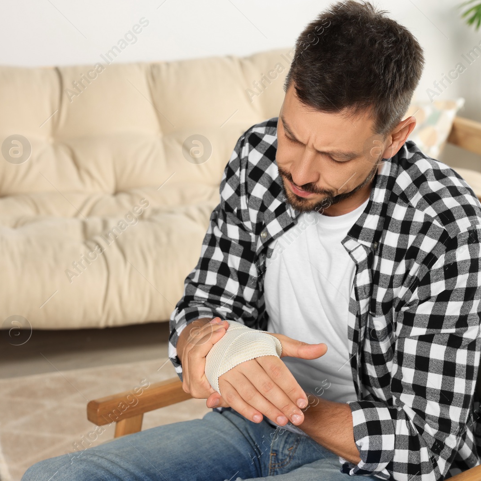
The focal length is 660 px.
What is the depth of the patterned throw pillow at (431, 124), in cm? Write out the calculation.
Edges: (436, 100), (435, 158)
Real span ≈ 25.9 cm
Apparent span = √((436 − 435)² + (158 − 100)²) = 58 px
Depth = focal length × real span ÷ apparent span = 660 × 25.9 ÷ 58 = 294.7 cm
